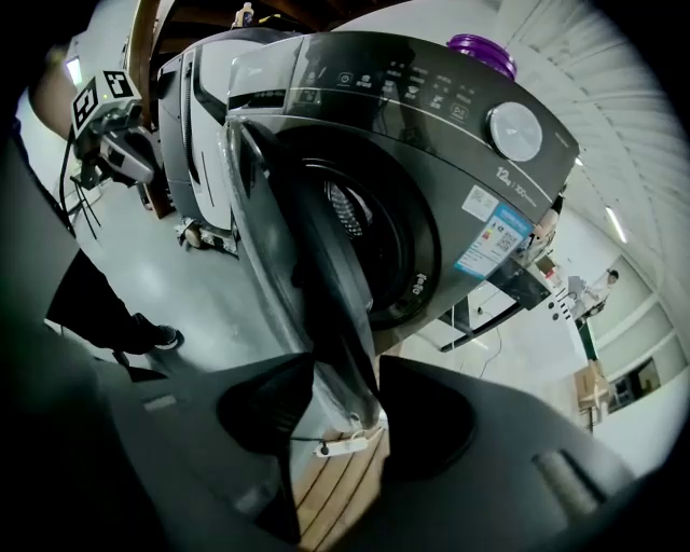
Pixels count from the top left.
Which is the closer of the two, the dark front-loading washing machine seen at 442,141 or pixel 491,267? The dark front-loading washing machine seen at 442,141
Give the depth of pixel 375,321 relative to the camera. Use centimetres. 41.4 cm
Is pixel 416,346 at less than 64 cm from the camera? No
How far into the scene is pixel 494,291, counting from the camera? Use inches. 53.1 in
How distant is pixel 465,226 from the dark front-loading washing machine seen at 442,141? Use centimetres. 10.7 cm
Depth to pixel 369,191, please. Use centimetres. 21.2 cm
